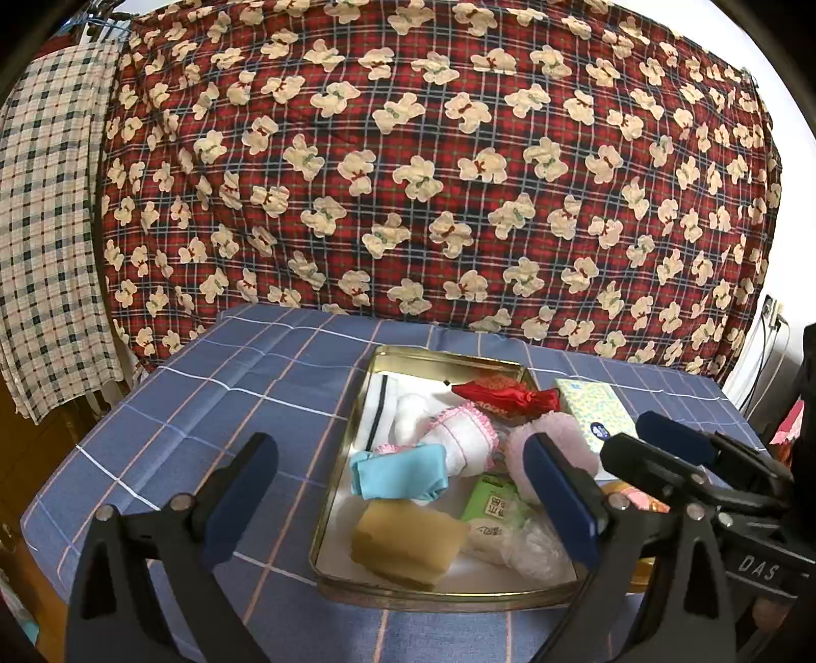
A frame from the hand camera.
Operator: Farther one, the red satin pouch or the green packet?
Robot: the red satin pouch
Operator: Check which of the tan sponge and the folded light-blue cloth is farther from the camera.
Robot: the folded light-blue cloth
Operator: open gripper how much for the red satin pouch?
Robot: roughly 4.1 centimetres
